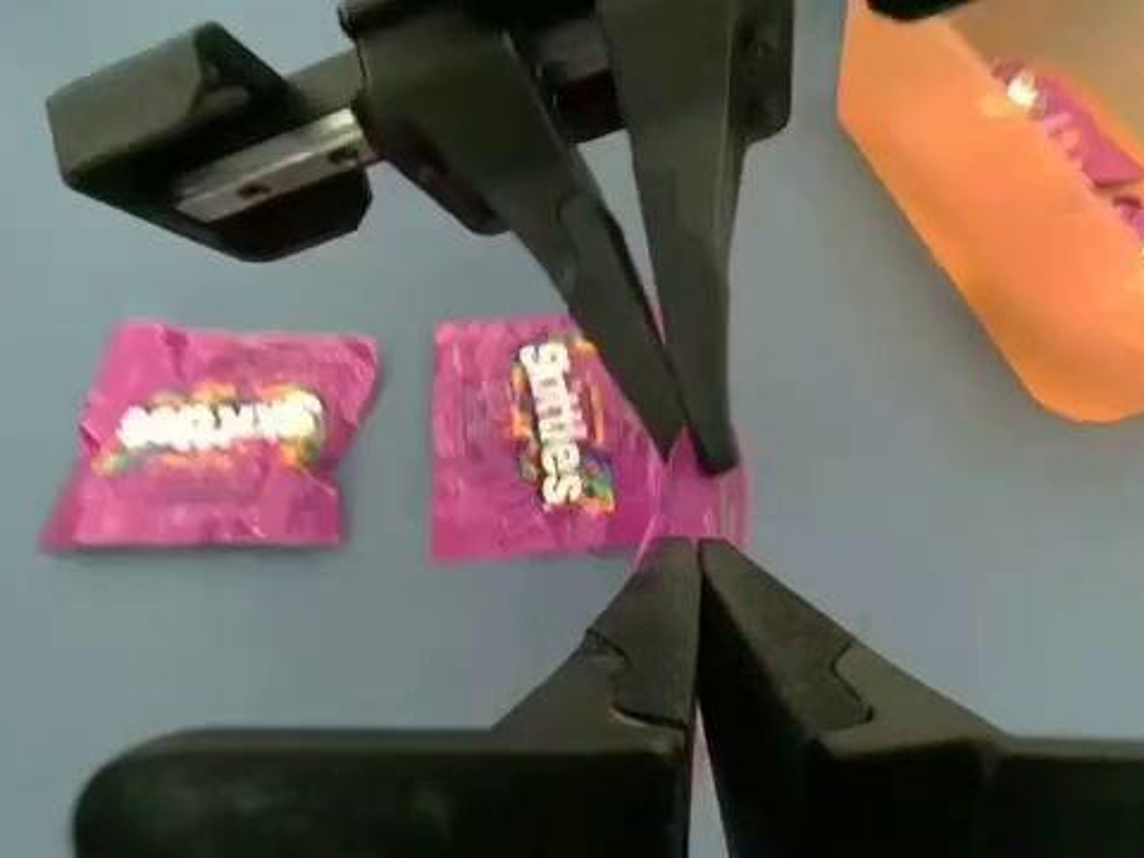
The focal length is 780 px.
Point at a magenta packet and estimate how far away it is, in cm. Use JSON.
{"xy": [225, 413], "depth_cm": 22.1}
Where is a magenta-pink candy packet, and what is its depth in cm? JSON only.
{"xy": [1071, 122], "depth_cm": 29.5}
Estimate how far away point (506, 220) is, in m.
0.132
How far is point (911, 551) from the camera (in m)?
0.213
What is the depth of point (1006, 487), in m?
0.224
